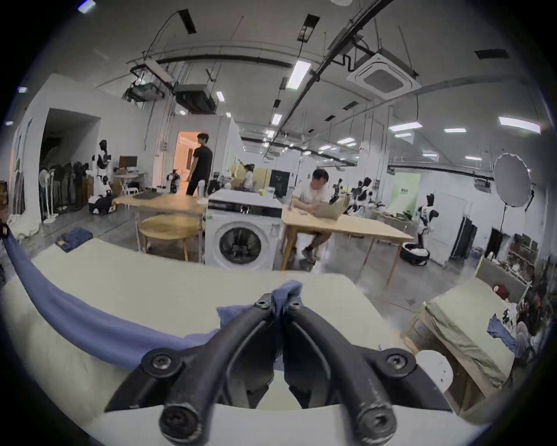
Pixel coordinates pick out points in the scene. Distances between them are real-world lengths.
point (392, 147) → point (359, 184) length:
4.52 meters
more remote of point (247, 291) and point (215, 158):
point (215, 158)
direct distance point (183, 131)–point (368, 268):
6.84 meters
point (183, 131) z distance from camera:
4.77 meters
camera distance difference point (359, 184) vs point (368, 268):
2.44 meters
